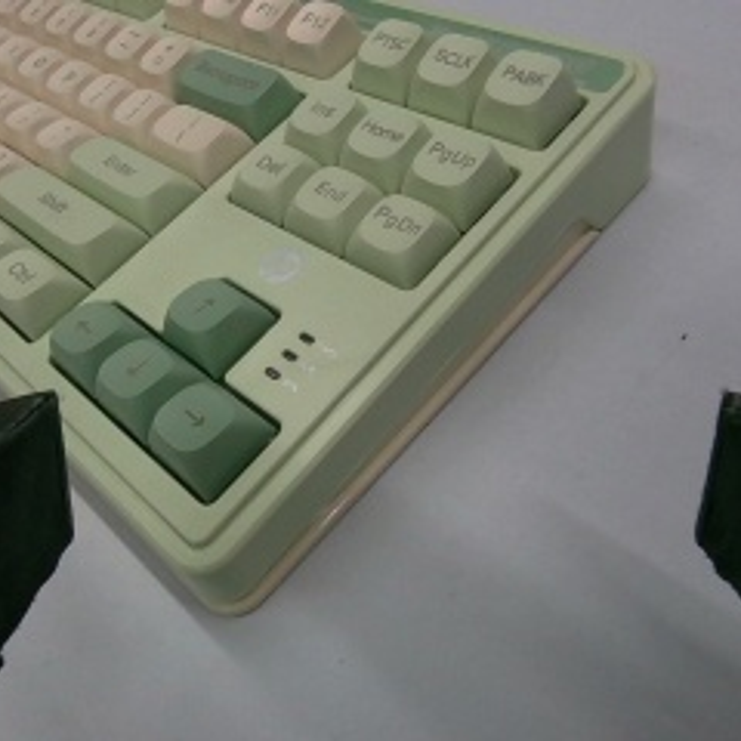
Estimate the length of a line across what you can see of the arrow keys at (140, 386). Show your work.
Real span ≈ 1.7 cm
Edges: (112, 415), (173, 354)
Apparent span = sqrt((173 - 112)^2 + (415 - 354)^2) = 86 px
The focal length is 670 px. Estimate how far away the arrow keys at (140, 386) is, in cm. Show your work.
Depth = focal length * real span / apparent span = 670 * 1.7 / 86 = 13.2 cm
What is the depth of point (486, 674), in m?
0.114
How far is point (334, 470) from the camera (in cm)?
12.7
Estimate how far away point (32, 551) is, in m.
0.082
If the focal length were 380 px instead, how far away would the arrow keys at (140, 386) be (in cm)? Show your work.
Depth = focal length * real span / apparent span = 380 * 1.7 / 86 = 7.5 cm
